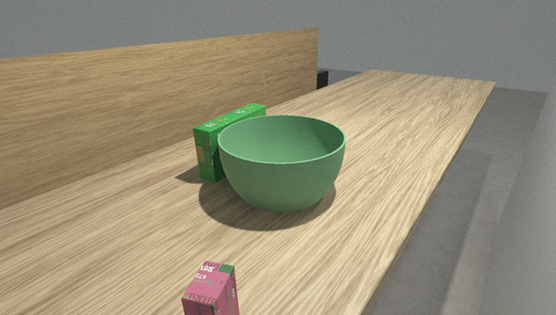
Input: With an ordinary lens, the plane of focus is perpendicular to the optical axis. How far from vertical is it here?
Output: 26°.
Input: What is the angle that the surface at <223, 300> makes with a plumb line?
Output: 0°.
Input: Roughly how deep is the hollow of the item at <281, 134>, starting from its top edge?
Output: 4 in.
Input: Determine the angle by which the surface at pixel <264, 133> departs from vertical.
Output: 7°.
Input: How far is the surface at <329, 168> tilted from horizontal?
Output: 86°.
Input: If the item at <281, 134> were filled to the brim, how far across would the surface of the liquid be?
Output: 8 in.
